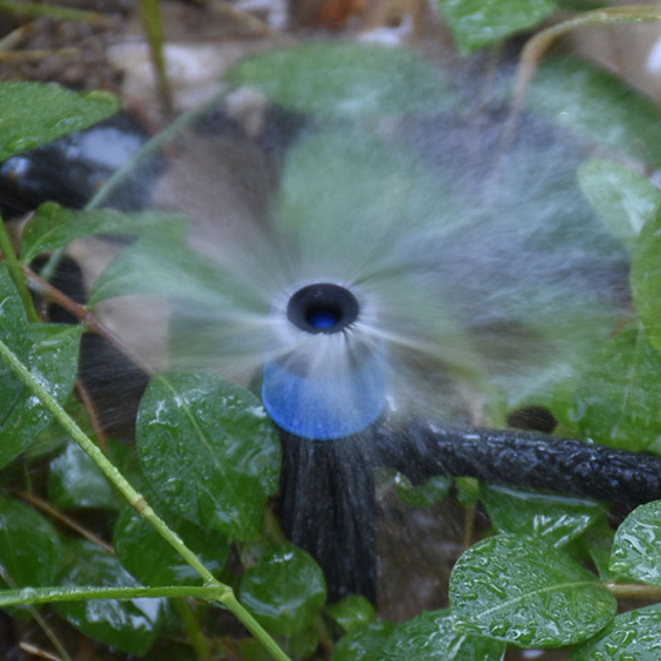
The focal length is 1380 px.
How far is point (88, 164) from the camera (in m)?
0.36
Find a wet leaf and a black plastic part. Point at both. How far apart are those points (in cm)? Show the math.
Wet leaf: pixel (346, 79), depth ≈ 34.5 cm
Black plastic part: pixel (332, 508), depth ≈ 28.9 cm
Difference across the image ≈ 10.0 cm
Depth difference = 34.5 − 28.9 = 5.6 cm
Total distance = √(difference across the image² + depth difference²) = √(10.0² + 5.6²) = 11.5 cm
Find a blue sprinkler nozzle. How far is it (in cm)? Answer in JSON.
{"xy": [324, 365], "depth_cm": 28.0}
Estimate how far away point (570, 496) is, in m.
0.27
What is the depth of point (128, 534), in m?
0.26
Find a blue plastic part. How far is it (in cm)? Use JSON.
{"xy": [325, 398], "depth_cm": 27.6}
